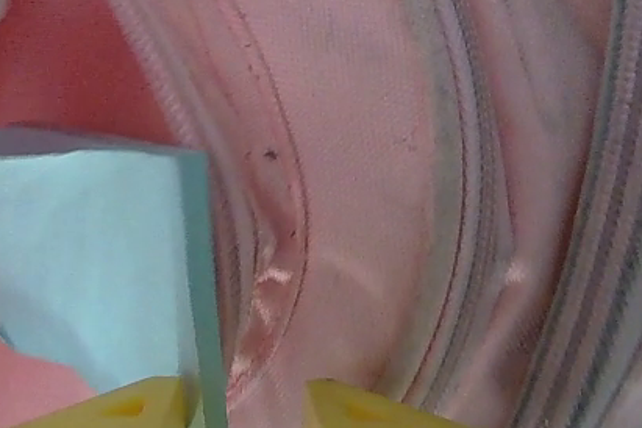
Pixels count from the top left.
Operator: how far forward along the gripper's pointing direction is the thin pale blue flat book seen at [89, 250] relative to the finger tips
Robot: 1.0 inches
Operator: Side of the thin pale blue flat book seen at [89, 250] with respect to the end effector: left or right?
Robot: left
